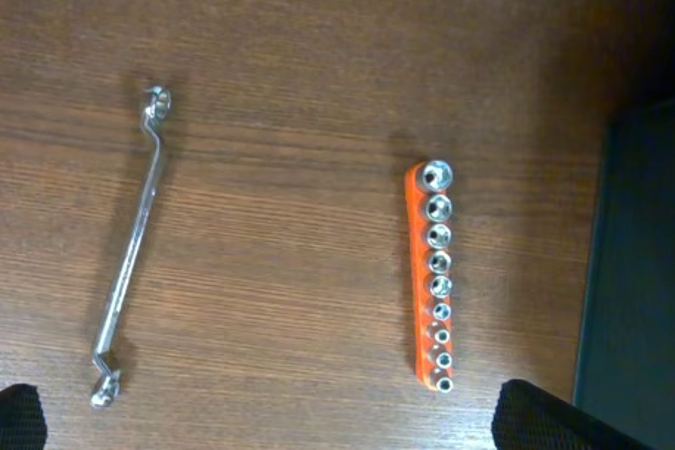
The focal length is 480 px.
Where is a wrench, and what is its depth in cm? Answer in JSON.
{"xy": [155, 111], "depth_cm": 24.0}
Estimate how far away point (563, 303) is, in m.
0.270
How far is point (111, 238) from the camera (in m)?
0.249
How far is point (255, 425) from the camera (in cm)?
25.9
